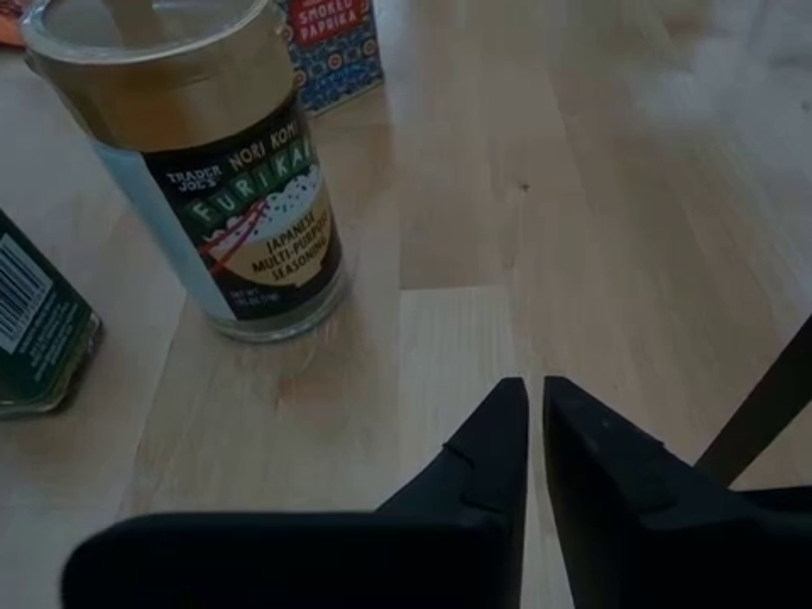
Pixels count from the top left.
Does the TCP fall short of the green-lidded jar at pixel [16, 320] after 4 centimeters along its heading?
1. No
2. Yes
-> 2
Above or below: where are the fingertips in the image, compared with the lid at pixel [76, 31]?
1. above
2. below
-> 2
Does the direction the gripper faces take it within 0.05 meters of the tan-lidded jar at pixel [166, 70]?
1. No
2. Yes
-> 1
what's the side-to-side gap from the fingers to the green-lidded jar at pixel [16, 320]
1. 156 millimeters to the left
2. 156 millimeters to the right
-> 1
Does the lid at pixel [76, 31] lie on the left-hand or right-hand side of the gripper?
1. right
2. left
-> 2
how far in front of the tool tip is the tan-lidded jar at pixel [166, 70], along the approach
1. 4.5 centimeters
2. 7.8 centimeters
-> 1
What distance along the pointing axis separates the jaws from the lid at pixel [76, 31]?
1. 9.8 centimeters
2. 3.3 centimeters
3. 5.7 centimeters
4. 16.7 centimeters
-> 3
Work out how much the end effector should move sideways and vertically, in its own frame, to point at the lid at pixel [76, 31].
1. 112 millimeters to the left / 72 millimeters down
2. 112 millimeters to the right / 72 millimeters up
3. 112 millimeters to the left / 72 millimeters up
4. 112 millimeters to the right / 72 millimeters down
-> 3
